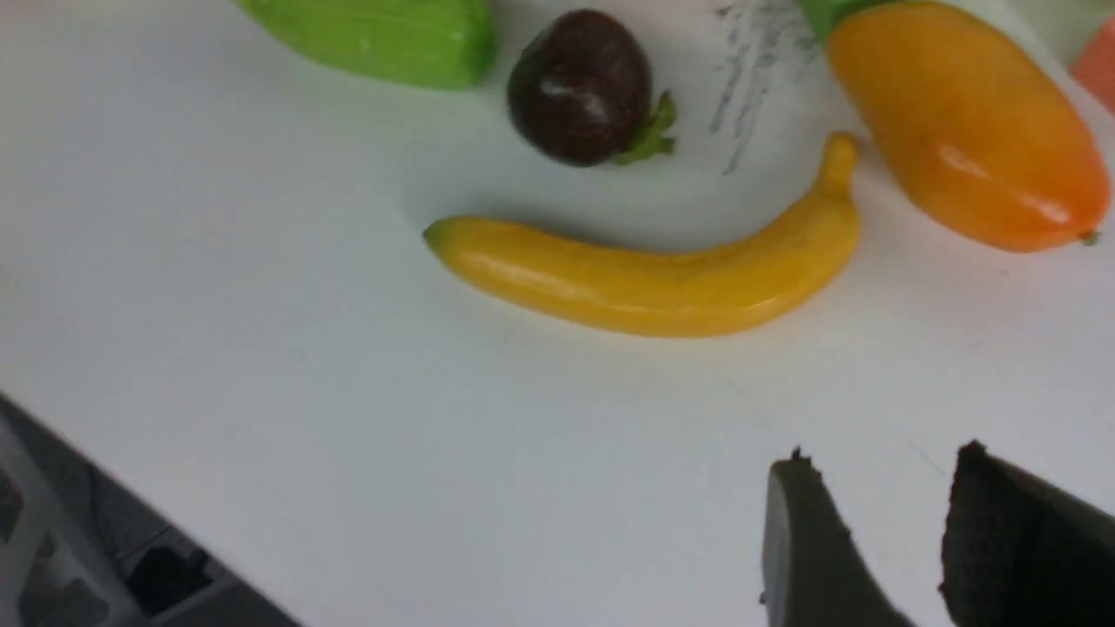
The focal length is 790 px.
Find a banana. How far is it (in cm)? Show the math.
Pixel: (653, 279)
Edge pixels: (497, 295), (859, 218)
Span in the image = sqrt((859 - 497)**2 + (295 - 218)**2) = 370 px
True span ~ 15.0 cm
Depth = focal length * true span / span in the image = 790 * 15.0 / 370 = 32.0 cm
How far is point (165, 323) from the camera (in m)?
0.38
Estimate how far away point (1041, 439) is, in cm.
30.4
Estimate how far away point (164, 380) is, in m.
0.37
